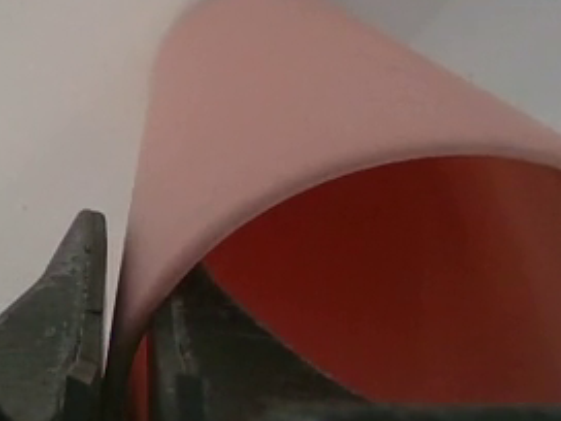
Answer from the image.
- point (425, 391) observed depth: 16.7 cm
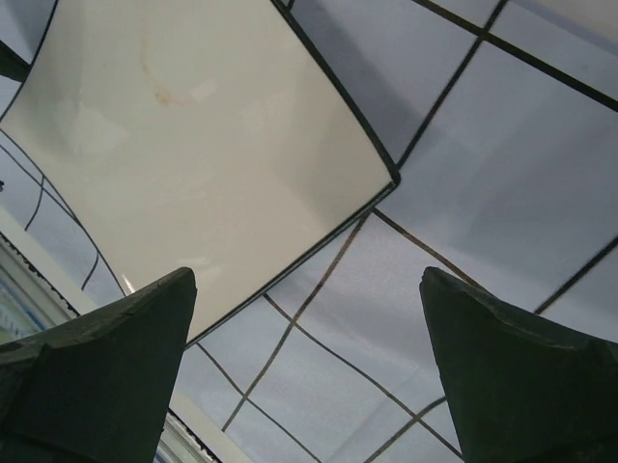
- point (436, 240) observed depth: 16.9 cm
